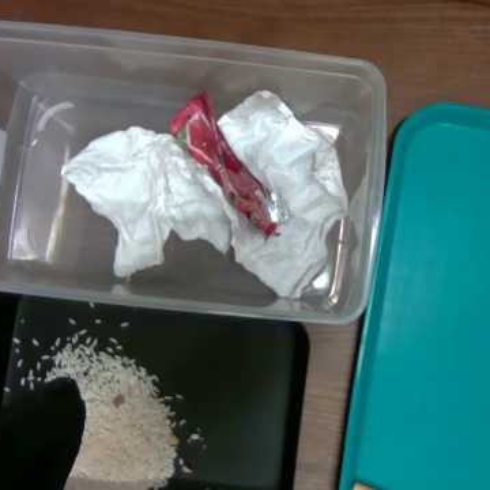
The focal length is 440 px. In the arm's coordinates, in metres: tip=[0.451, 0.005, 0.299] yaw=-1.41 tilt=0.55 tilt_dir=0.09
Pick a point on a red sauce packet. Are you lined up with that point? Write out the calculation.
Red sauce packet: at (196, 134)
Spot straight below the gripper: (280, 323)
Offset right in the image ~ -0.071 m
Offset up in the image ~ 0.150 m
Image right, in the arm's axes = (cos(yaw), sin(yaw)) = (cos(-1.41), sin(-1.41)) = (0.160, -0.987)
Image up, in the arm's axes = (-sin(yaw), cos(yaw)) = (0.987, 0.160)
Move = offset right * image right + offset up * image up = -0.071 * (0.160, -0.987) + 0.150 * (0.987, 0.160) = (0.137, 0.094) m
New position = tip + move = (0.451, 0.005) + (0.137, 0.094) = (0.588, 0.099) m
Distance to move = sqrt(0.137**2 + 0.094**2) = 0.166 m
Lined up (within 0.02 m)? 0.166 >= 0.02, so no
